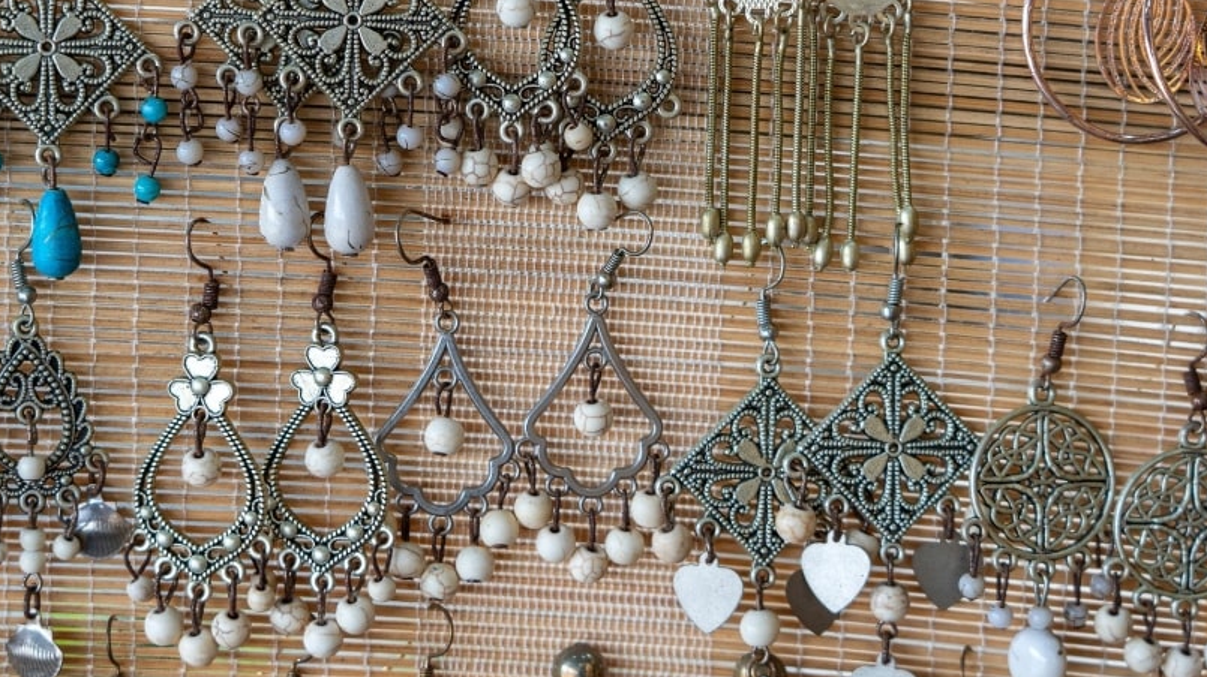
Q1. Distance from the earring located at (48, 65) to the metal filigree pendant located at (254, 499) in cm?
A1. Measured point to point, the metal filigree pendant located at (254, 499) and the earring located at (48, 65) are 8.1 cm apart.

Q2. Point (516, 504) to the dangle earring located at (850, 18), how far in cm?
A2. A string stretched from point (516, 504) to the dangle earring located at (850, 18) would measure 10.0 cm.

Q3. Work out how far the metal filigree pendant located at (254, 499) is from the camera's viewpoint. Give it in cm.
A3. Looking through the camera, the metal filigree pendant located at (254, 499) is about 30.6 cm away.

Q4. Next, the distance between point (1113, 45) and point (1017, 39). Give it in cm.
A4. The estimated distance from point (1017, 39) to point (1113, 45) is 1.6 cm.

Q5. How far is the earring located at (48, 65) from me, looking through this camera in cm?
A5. The earring located at (48, 65) lies at roughly 29.7 cm from the camera.

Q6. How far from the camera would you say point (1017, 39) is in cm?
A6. Point (1017, 39) is at a depth of 30.3 cm.

